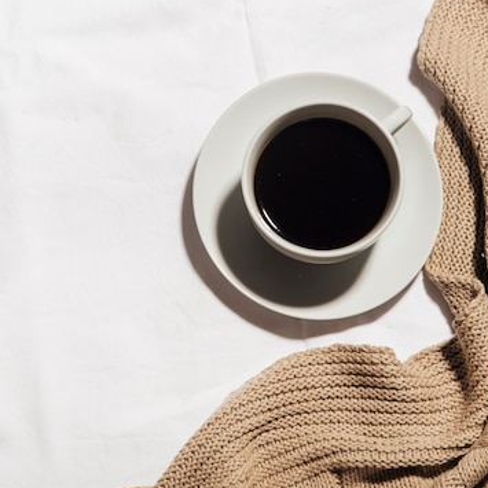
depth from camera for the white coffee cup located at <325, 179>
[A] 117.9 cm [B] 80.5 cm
[B] 80.5 cm

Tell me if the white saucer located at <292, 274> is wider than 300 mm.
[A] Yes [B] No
[B] No

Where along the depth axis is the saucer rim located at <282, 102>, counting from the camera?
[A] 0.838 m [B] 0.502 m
[A] 0.838 m

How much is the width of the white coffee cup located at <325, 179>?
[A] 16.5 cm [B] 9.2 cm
[B] 9.2 cm

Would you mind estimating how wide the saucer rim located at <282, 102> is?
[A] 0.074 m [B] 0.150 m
[B] 0.150 m

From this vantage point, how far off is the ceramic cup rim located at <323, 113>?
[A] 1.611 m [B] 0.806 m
[B] 0.806 m

